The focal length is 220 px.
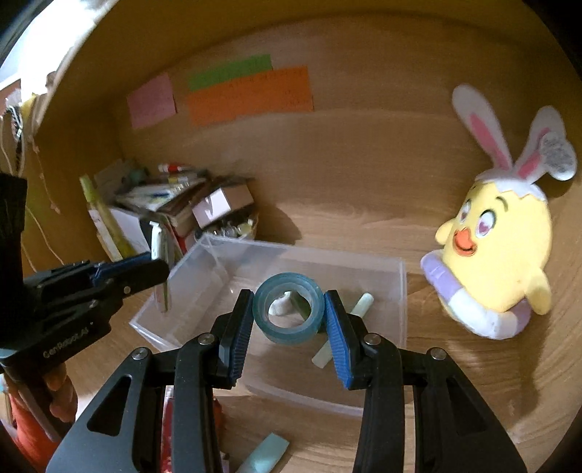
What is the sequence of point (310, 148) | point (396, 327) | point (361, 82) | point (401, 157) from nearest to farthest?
1. point (396, 327)
2. point (361, 82)
3. point (401, 157)
4. point (310, 148)

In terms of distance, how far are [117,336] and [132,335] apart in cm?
3.4

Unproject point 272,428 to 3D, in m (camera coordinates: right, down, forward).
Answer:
(-0.013, 0.179, 0.161)

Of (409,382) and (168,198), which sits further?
(168,198)

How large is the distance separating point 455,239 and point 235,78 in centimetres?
35.0

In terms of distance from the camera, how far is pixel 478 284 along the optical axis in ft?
0.501

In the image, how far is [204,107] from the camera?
0.294 m

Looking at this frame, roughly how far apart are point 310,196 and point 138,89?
0.407 meters

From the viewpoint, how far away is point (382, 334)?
22.0 cm

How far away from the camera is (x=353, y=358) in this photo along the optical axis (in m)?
0.067

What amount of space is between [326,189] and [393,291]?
0.559 feet

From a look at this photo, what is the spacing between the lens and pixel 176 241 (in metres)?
0.342

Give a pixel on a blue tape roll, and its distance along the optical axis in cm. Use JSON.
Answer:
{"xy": [288, 307], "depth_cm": 25.8}

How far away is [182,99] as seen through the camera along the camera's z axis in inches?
11.52

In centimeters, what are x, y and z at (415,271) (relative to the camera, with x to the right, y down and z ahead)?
(19.1, 4.3, 29.0)

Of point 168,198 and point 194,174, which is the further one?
point 194,174

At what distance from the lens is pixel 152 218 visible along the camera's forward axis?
29.3 cm

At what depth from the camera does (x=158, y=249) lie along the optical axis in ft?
0.484

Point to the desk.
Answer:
(476,379)

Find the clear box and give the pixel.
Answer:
[400, 291]
